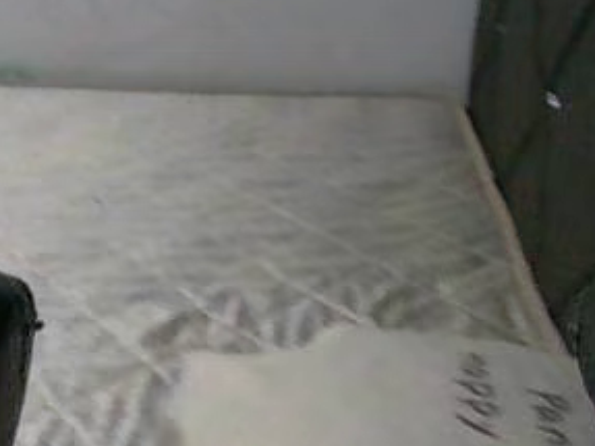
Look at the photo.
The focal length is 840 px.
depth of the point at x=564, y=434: 46.9 cm
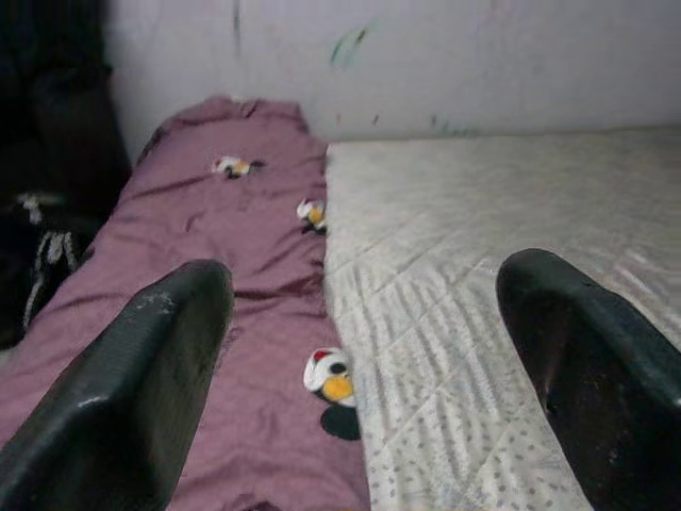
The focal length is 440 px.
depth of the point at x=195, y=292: 8.0 cm
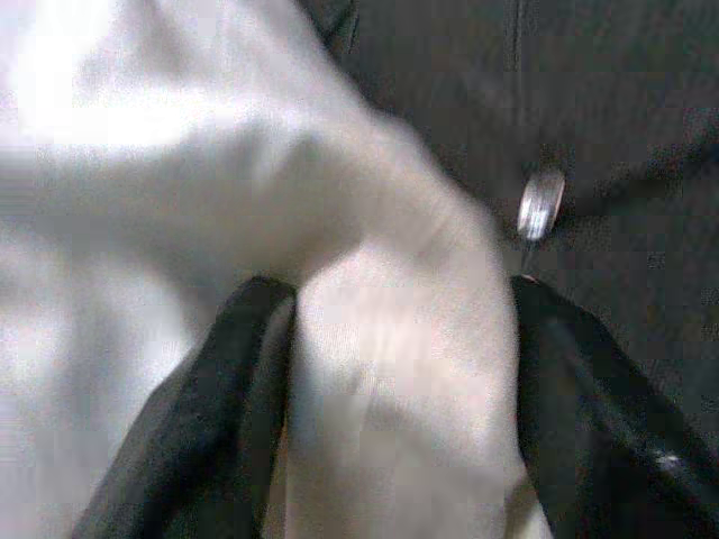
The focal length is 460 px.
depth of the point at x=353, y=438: 8.0 cm
